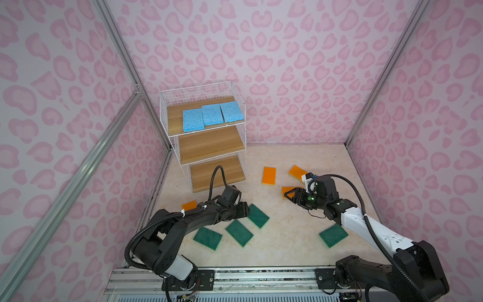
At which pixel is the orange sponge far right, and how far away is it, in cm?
(295, 171), 108.6 cm
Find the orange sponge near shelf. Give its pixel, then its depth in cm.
(269, 174), 107.3 cm
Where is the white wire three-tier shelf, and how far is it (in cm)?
(206, 123), 71.8 cm
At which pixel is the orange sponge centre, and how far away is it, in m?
(290, 195), 0.815 m
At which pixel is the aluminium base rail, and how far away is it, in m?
(291, 284), 0.741 m
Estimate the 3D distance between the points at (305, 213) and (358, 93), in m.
0.688
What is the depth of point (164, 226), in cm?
50.4
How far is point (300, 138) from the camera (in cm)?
124.4
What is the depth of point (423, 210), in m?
0.755
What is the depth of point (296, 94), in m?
1.003
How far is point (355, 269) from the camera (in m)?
0.605
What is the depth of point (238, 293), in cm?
72.2
